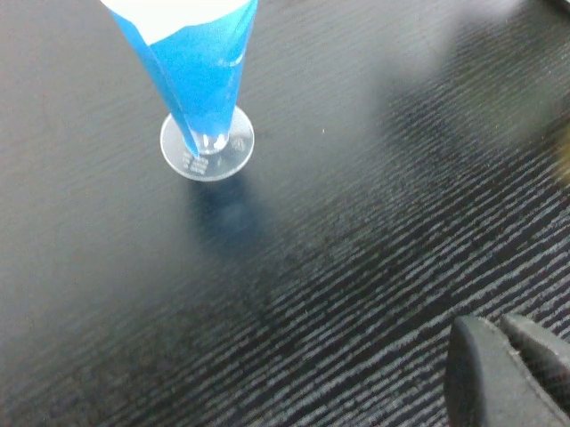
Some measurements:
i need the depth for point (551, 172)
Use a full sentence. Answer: The range from the camera to point (551, 172) is 31.3 centimeters.
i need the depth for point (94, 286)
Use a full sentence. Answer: The range from the camera to point (94, 286) is 27.2 centimeters.
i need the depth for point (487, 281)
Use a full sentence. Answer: The range from the camera to point (487, 281) is 28.5 centimeters.
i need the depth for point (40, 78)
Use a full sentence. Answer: The range from the camera to point (40, 78) is 32.0 centimeters.
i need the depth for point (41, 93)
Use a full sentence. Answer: The range from the camera to point (41, 93) is 31.6 centimeters.
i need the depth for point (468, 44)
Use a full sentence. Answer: The range from the camera to point (468, 44) is 34.7 centimeters.
